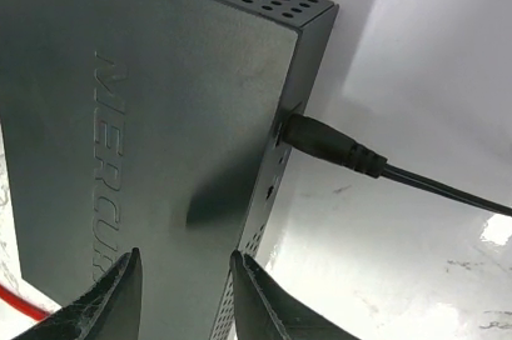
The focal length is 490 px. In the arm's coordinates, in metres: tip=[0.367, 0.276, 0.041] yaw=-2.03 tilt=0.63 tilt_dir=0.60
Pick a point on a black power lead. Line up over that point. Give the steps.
Black power lead: at (307, 134)
Going straight down, the gripper lands at: (199, 251)
Error right in the picture: about 0.027 m
Error up in the picture: about 0.045 m
Picture right, in the arm's axes = (cos(yaw), sin(yaw)) = (cos(-2.03), sin(-2.03)) = (-0.443, -0.896)
Picture up, in the arm's axes = (-sin(yaw), cos(yaw)) = (0.896, -0.443)
Move = error right * picture right + error up * picture up = 0.027 * (-0.443, -0.896) + 0.045 * (0.896, -0.443) = (0.028, -0.044) m
New position = tip + move = (0.367, 0.276) + (0.028, -0.044) = (0.395, 0.232) m
Length of the move = sqrt(0.028^2 + (-0.044)^2) = 0.052 m
Already lined up (within 0.02 m)? 0.052 >= 0.02, so no
